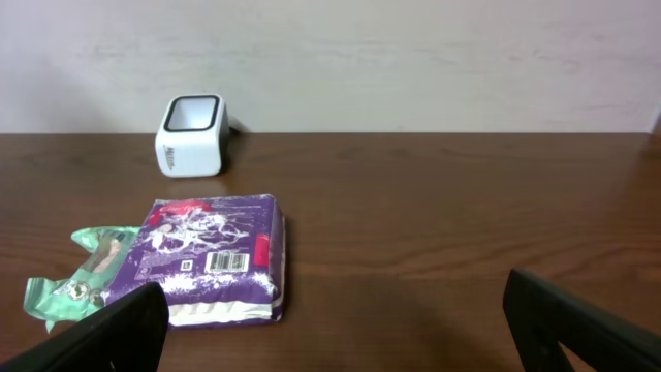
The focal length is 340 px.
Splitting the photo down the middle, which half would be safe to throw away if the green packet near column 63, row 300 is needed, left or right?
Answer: right
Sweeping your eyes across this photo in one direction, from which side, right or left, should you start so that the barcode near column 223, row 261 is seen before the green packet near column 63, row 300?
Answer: right
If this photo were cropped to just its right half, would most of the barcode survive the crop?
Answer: no
